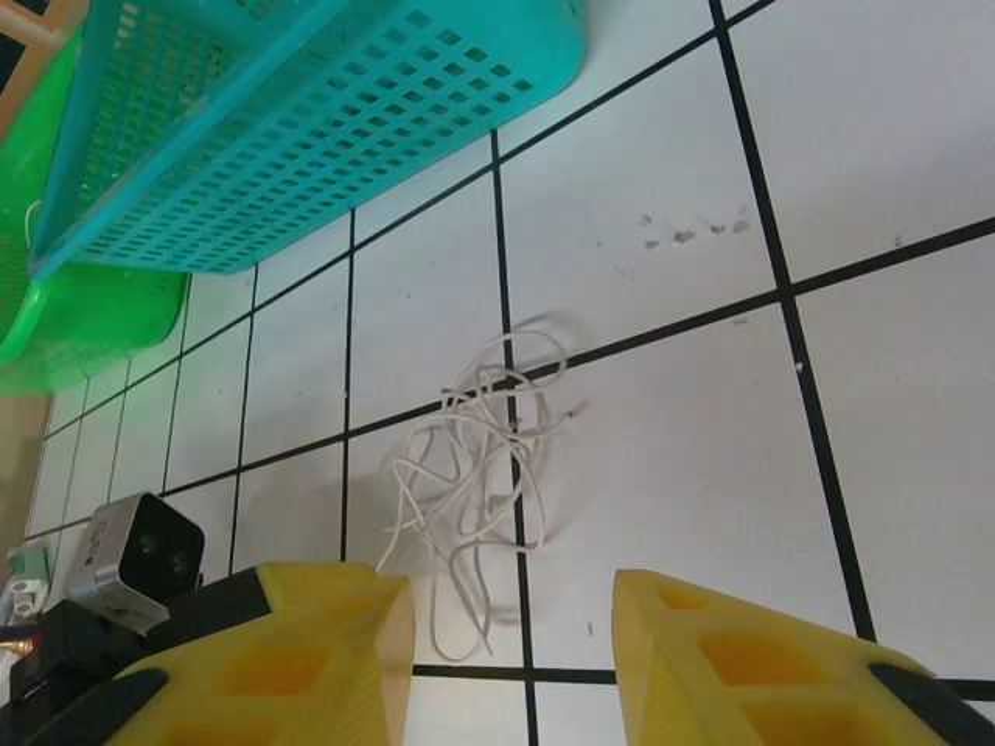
(1) Which half of the photo should I crop off to remove the part of the teal basket at (209,193), right or left?
A: right B: left
Solution: B
(2) Pushing the green basket at (73,322) from its left side in the image, would it travel toward the middle or the edge of the photo?
A: the edge B: the middle
Solution: B
